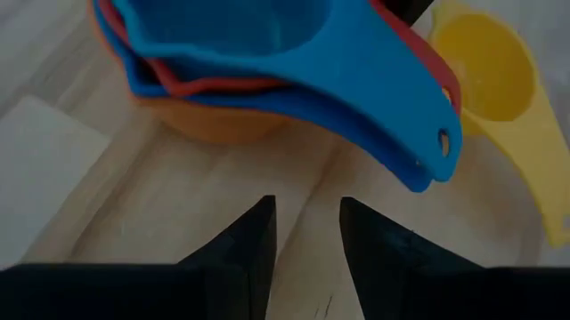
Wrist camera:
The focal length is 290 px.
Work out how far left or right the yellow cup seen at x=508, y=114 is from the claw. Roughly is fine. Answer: About 11 centimeters to the right, I think.
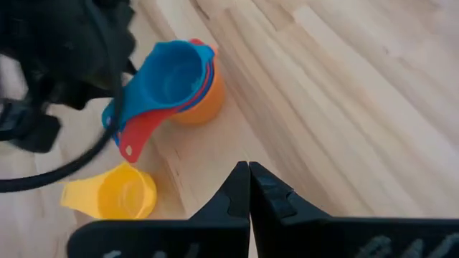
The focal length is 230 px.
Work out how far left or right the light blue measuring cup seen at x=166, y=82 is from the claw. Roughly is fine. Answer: About 8 centimeters to the left, I think.
